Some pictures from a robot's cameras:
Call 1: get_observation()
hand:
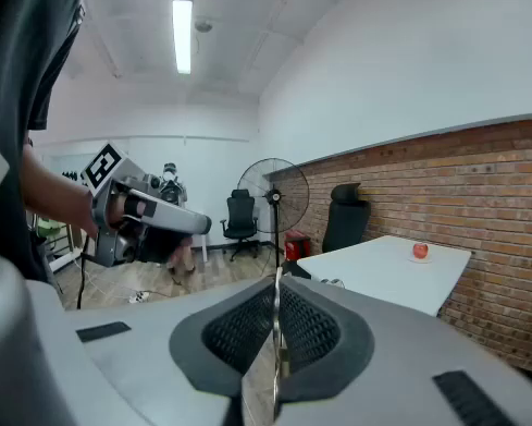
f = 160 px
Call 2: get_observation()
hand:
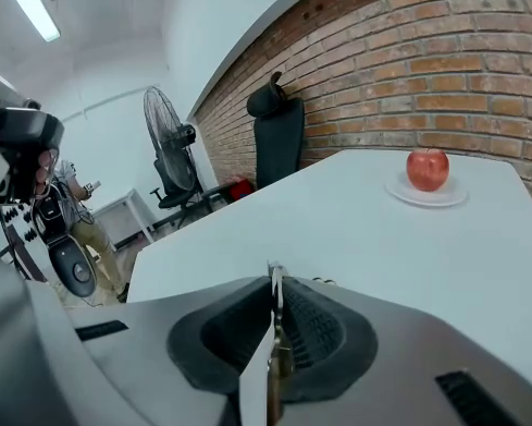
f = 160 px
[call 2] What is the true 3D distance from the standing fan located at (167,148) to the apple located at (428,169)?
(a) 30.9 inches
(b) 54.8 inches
b
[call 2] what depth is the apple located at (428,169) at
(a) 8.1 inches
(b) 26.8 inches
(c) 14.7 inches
a
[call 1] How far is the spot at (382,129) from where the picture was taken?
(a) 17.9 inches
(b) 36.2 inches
b
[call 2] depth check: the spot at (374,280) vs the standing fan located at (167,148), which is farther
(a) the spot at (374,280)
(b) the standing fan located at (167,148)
b
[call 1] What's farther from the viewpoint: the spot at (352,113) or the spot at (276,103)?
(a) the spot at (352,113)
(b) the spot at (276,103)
b
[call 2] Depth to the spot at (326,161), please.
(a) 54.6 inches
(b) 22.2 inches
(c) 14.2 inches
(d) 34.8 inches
b
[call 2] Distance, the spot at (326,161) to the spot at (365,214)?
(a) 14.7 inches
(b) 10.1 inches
a
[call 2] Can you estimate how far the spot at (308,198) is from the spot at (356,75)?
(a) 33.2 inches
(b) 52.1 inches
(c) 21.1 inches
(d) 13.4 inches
c
